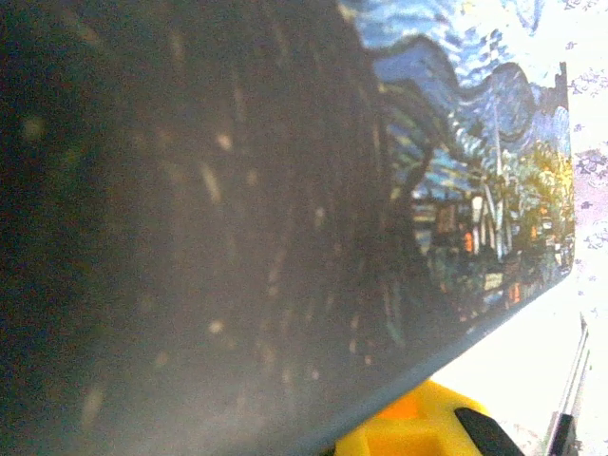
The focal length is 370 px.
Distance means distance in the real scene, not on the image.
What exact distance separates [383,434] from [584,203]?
0.628 metres

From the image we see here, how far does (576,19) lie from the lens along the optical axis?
0.496 metres

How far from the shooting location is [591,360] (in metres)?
0.569

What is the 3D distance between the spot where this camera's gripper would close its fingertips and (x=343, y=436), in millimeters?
37

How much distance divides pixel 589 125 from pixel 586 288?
0.240 meters

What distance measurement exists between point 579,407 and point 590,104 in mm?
406

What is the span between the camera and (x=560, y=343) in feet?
1.413

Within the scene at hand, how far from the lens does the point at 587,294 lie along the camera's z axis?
560mm

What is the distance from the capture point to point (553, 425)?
38.3 centimetres

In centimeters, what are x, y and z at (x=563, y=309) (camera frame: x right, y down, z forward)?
(32.7, 10.1, 46.0)

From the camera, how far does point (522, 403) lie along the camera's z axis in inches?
12.14

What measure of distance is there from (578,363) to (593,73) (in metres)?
0.393

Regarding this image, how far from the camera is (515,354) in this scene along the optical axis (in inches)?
11.83

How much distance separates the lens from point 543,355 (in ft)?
1.218

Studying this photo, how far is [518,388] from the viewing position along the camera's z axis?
30.3cm

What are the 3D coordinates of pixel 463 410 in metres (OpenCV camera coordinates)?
(0.027, 0.030, 0.062)

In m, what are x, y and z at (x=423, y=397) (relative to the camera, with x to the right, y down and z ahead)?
(0.022, 0.030, 0.066)

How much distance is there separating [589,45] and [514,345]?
1.459 feet

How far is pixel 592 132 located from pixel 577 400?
360 mm
